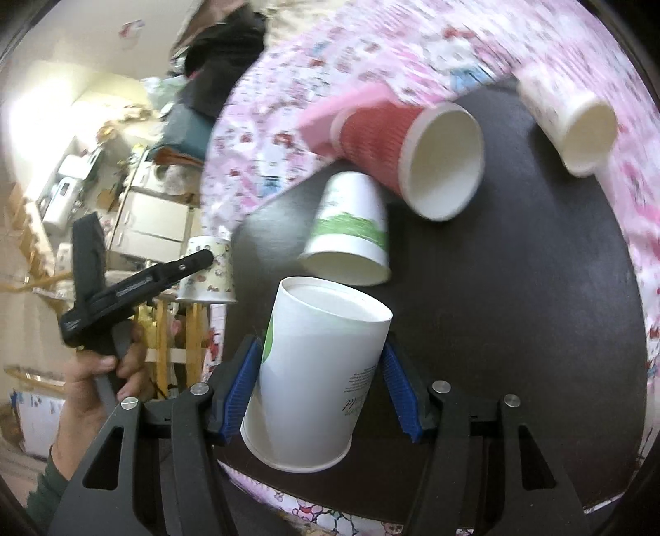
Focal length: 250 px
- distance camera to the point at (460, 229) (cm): 17.7
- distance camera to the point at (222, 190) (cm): 49.7
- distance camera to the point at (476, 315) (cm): 15.6
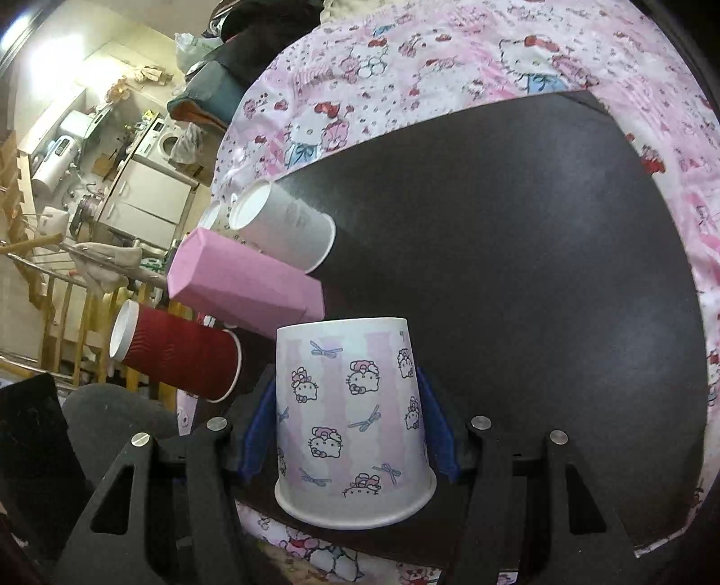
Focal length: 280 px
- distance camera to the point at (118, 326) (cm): 19.9
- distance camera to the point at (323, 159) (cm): 31.8
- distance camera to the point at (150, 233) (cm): 196.4
